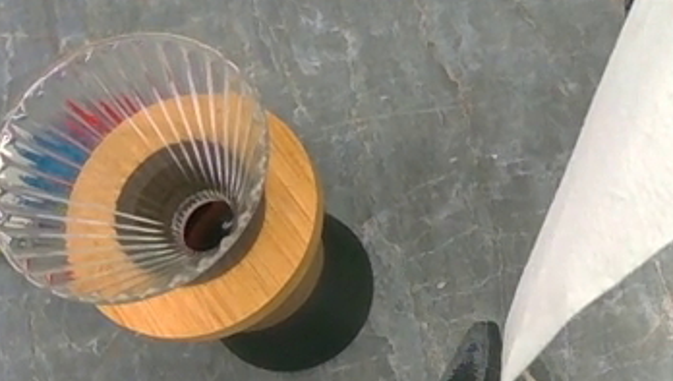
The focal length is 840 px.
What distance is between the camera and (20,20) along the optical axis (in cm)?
58.1

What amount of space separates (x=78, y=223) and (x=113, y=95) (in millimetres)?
49

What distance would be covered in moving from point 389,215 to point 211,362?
0.125 metres

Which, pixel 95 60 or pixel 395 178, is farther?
pixel 395 178

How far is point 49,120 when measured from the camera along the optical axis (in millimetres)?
323

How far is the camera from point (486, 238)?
1.503 feet

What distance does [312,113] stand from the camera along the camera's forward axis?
51.1 cm

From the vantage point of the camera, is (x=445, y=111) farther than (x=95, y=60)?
Yes

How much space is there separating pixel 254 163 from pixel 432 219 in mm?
189

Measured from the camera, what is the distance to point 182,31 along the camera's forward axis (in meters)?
0.551

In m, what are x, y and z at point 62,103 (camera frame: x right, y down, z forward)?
(-0.093, -0.030, 0.322)

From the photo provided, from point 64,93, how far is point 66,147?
0.81 inches

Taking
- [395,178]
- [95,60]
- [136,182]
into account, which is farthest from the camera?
[395,178]

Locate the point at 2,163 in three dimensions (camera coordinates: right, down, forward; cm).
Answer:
(-10.9, -0.8, 31.0)

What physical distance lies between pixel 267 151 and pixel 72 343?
0.262 m

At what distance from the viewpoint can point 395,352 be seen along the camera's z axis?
45.0 centimetres

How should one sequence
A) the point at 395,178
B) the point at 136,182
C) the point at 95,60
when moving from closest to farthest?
the point at 95,60
the point at 136,182
the point at 395,178

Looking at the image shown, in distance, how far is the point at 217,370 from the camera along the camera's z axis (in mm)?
472

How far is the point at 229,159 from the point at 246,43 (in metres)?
0.214

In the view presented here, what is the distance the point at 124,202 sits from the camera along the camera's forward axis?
1.136 feet

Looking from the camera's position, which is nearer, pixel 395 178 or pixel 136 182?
pixel 136 182

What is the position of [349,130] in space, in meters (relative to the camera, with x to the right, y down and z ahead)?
(0.010, -0.035, 0.501)

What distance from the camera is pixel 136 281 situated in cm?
32.2
